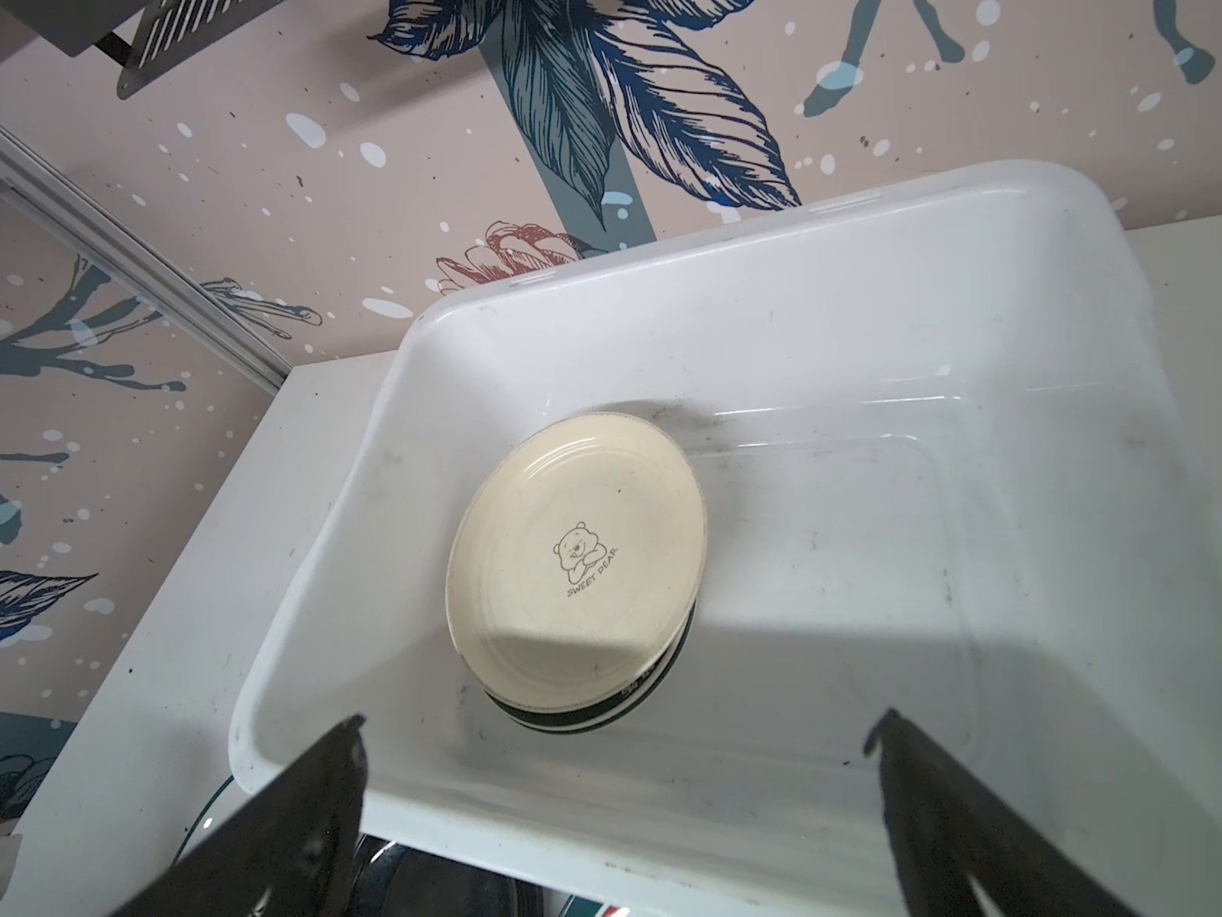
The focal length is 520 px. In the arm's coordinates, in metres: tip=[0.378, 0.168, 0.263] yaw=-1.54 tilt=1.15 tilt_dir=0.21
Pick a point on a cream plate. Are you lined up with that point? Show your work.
Cream plate: pixel (577, 555)
Spot straight below the gripper: (791, 822)
Offset right in the image ≈ -0.112 m
Offset up in the image ≈ 0.150 m
Image right, in the arm's axes = (cos(yaw), sin(yaw)) = (cos(-1.54), sin(-1.54)) = (0.031, -1.000)
Image up, in the arm's axes = (-sin(yaw), cos(yaw)) = (1.000, 0.031)
Move = offset right · image right + offset up · image up = -0.112 · (0.031, -1.000) + 0.150 · (1.000, 0.031) = (0.147, 0.117) m
Goal = tip + move = (0.378, 0.168) + (0.147, 0.117) = (0.525, 0.285) m
Length of the move = √(0.147² + 0.117²) = 0.188 m
Lined up (within 0.02 m)? 0.188 ≥ 0.02, so no
